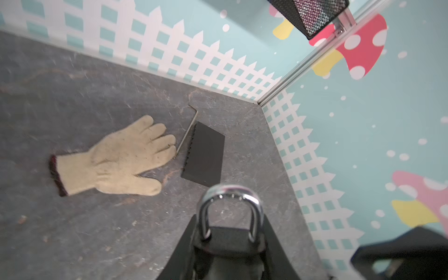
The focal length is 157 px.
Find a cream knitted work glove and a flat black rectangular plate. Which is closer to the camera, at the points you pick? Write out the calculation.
Cream knitted work glove: pixel (116, 158), depth ≈ 31.4 cm
Flat black rectangular plate: pixel (205, 153), depth ≈ 42.8 cm
Comparison: 31.4 < 42.8
Answer: cream knitted work glove
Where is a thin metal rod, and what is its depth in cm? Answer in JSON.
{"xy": [187, 132], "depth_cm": 44.8}
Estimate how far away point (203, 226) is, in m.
0.070
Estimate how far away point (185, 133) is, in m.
0.449
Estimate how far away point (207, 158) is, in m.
0.425
